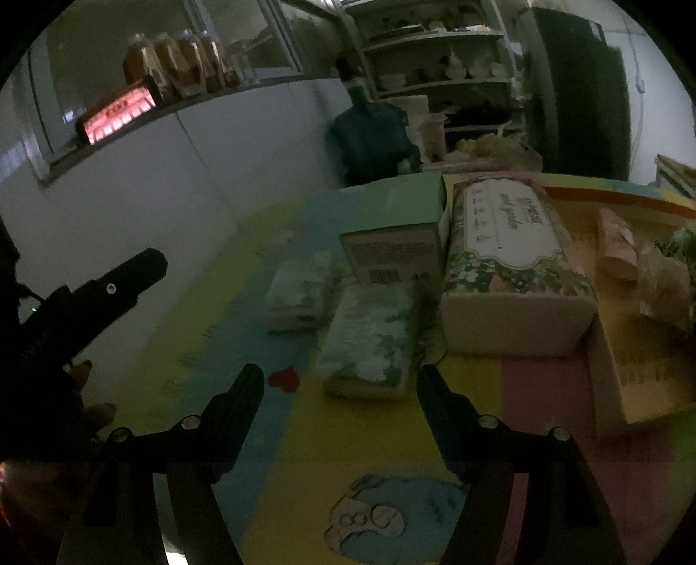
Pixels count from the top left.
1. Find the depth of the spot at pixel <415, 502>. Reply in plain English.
97 millimetres, roughly.
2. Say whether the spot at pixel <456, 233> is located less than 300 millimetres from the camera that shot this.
yes
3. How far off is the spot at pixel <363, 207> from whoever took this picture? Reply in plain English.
The spot at pixel <363, 207> sits about 185 millimetres away.
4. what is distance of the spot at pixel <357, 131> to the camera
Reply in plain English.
About 781 millimetres from the camera.
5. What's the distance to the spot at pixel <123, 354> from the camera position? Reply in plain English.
The spot at pixel <123, 354> sits about 251 millimetres away.
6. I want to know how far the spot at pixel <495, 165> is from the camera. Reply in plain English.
I'd say 738 millimetres.
